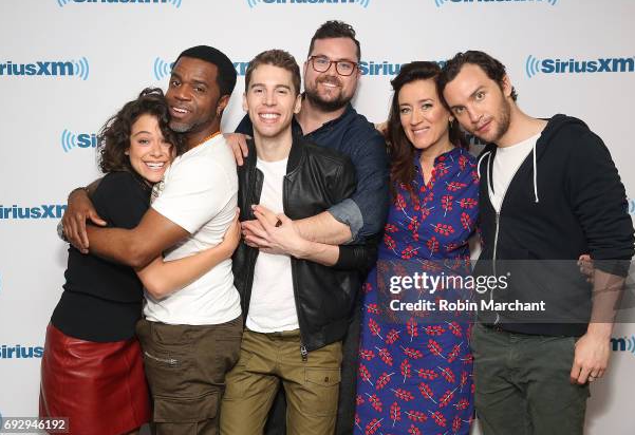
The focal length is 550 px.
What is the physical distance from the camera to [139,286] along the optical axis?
6.11ft

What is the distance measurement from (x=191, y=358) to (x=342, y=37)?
54.6 inches

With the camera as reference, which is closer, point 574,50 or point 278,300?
point 278,300

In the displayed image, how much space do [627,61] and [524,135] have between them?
40.1 inches

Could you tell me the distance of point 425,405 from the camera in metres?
2.01

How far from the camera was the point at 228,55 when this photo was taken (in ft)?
8.31

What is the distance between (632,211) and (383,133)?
1.29 meters

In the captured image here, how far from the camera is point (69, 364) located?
174 centimetres

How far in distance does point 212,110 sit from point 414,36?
1.10m

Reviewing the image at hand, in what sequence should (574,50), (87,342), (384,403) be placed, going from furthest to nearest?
(574,50), (384,403), (87,342)

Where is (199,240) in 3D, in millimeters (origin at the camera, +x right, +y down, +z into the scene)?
(-386, 74, 1801)

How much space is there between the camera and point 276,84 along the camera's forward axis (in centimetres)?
188

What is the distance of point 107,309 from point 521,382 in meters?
1.42

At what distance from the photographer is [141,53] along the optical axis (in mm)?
2541

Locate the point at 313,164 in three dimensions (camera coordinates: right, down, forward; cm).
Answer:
(-1, -19, 194)

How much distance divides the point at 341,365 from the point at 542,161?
42.1 inches

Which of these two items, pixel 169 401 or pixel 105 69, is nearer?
pixel 169 401

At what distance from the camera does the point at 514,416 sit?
1.97 m

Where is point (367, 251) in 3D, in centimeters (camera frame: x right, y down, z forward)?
(18, 12, 200)

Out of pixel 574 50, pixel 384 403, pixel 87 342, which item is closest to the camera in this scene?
pixel 87 342

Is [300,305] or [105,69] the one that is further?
[105,69]

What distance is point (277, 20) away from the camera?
253 centimetres

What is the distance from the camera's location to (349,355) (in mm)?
2175
